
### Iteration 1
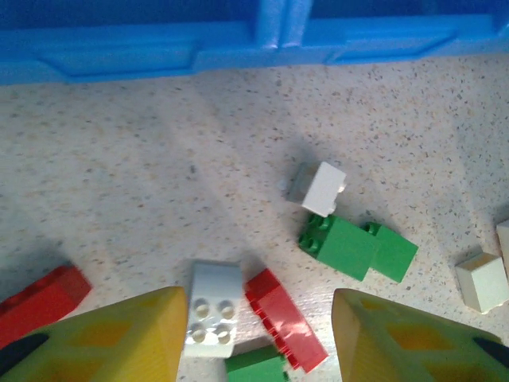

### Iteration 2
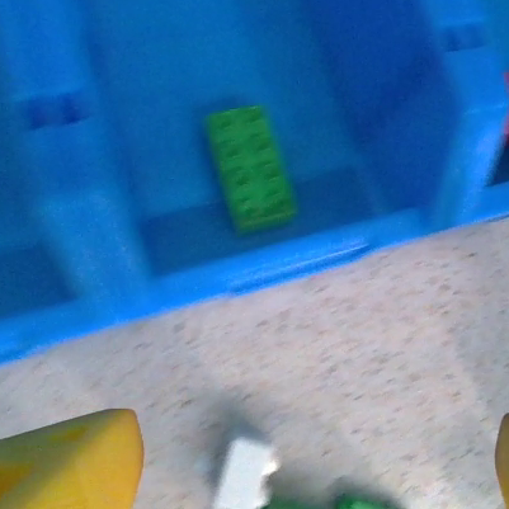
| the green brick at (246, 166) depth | 25.8 cm |
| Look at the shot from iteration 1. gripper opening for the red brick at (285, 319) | 2.5 cm |
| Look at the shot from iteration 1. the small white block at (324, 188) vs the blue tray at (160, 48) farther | The small white block |
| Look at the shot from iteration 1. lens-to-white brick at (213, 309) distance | 19.7 cm |
